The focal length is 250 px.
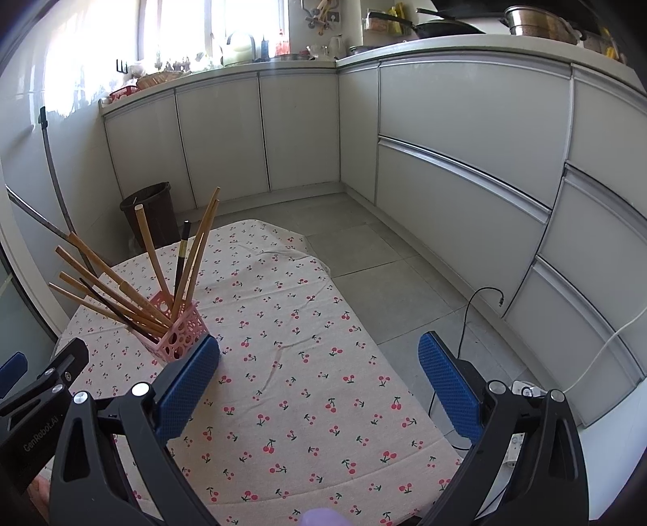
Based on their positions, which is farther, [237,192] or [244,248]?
[237,192]

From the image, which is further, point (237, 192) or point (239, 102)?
point (237, 192)

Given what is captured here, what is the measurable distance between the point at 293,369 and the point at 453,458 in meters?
0.23

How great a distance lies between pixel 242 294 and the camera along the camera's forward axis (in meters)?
0.41

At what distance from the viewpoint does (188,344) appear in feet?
0.83

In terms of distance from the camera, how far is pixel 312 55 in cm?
110.8

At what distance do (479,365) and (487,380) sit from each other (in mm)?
51

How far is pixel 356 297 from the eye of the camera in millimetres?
758

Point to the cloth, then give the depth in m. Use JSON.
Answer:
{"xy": [323, 384], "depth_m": 0.279}

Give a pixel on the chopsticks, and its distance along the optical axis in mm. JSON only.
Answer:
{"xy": [111, 275], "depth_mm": 212}

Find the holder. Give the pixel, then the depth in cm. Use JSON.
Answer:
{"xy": [180, 331], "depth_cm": 23.7}

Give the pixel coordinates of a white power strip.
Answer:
(516, 387)

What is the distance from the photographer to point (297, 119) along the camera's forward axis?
42.37 inches

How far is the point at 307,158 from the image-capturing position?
1225mm

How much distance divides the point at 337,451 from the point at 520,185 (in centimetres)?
59.7

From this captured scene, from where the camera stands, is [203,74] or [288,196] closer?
[203,74]

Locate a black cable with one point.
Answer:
(464, 324)

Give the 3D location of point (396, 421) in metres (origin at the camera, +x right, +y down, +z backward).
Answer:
(0.087, 0.173, -0.232)

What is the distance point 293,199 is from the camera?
134.5cm

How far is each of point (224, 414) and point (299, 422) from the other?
9.1 centimetres

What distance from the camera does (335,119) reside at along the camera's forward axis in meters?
1.13

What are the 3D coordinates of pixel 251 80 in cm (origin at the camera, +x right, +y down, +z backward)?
(-31.4, -86.6, -88.5)
